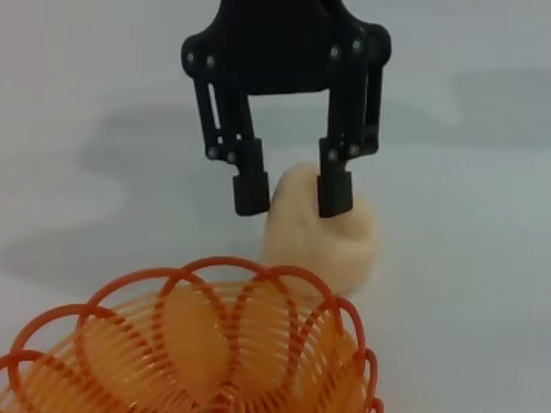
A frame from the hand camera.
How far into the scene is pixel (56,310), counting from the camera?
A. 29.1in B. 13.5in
B. 13.5in
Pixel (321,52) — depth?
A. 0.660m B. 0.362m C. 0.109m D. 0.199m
B. 0.362m
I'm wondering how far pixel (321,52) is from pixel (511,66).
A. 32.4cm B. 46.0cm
A. 32.4cm
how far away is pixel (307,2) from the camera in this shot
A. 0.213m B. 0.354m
B. 0.354m
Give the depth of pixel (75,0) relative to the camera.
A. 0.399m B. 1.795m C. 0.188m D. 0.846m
D. 0.846m
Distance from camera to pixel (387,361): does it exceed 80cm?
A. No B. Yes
A. No
